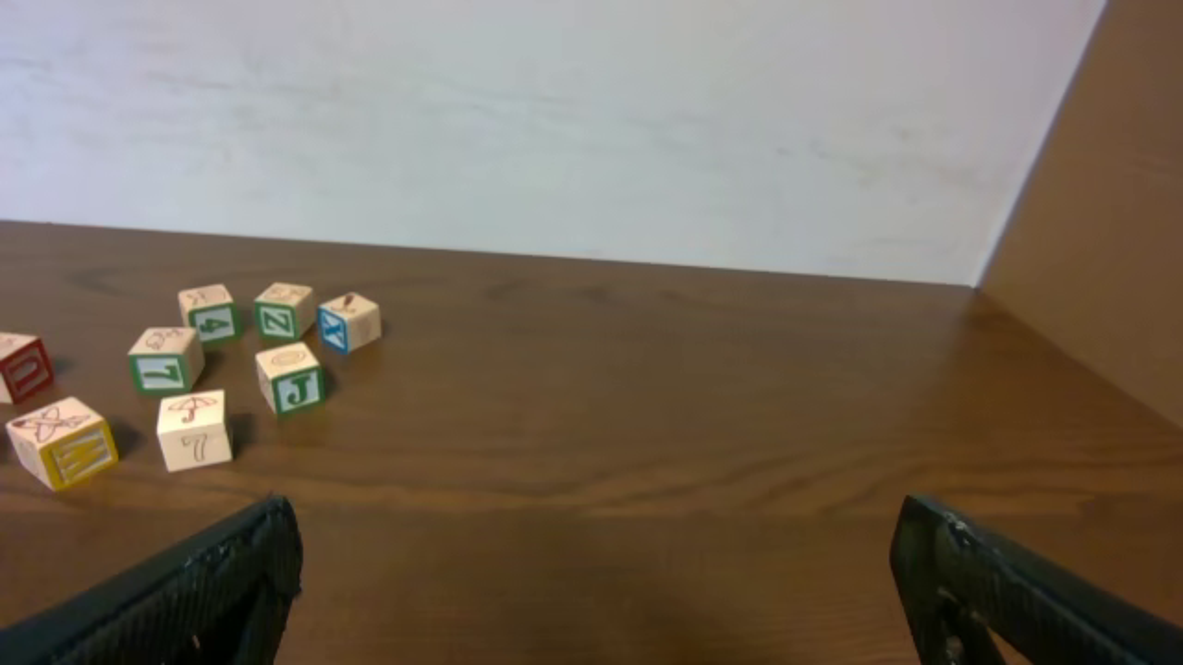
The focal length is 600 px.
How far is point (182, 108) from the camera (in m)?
0.508
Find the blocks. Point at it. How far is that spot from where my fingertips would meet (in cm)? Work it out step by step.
Where the fingertips would meet: pixel (584, 550), depth ≈ 9.5 cm
Blocks: pixel (292, 377), depth ≈ 35.7 cm
Forward = object depth - fingertip depth = 35.7 - 9.5 = 26.2 cm
Right of the fingertips ≈ -17.5 cm
Down from the fingertips ≈ -0.6 cm
Distance = sqrt(forward^2 + right^2 + down^2) = sqrt(26.2^2 + (-17.5)^2 + (-0.6)^2) = 31.5 cm
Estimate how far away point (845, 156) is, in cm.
60.6
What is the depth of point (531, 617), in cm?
27.0
